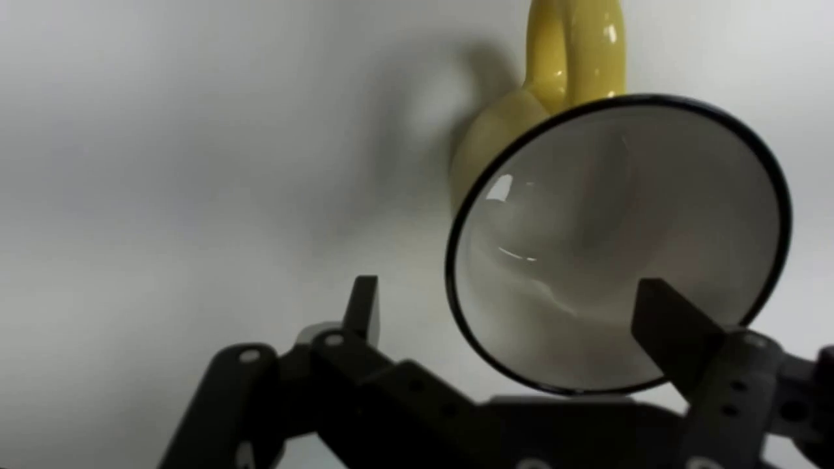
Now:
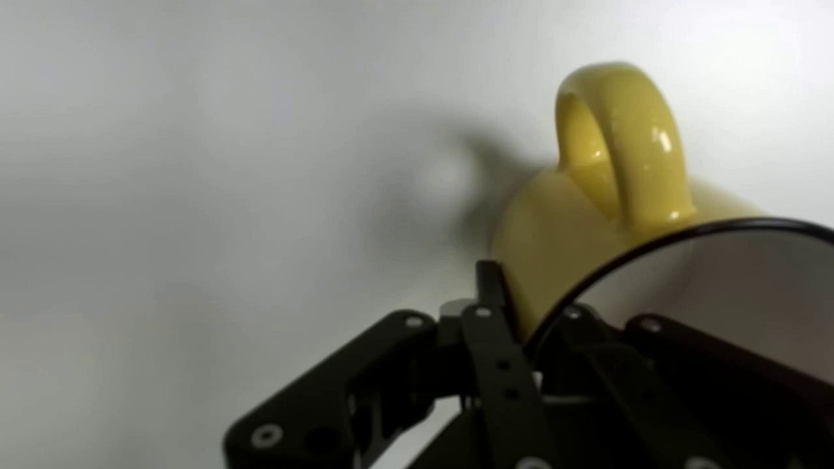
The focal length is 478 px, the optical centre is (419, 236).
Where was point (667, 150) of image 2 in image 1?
moved
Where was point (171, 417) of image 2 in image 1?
out of view
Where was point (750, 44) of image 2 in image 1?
out of view
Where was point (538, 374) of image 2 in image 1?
on the gripper
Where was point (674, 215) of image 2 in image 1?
moved
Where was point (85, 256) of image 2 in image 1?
out of view
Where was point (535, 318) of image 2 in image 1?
on the gripper
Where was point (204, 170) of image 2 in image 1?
out of view
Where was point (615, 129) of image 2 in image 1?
moved
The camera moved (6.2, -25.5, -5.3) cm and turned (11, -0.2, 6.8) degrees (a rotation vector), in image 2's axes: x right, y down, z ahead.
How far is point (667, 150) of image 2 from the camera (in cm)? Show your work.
Match in image 1: it moved, so can't triangulate
Depth ≈ 11.1 cm
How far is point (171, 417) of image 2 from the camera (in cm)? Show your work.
Match in image 1: out of view, so can't triangulate
Depth ≈ 20.5 cm
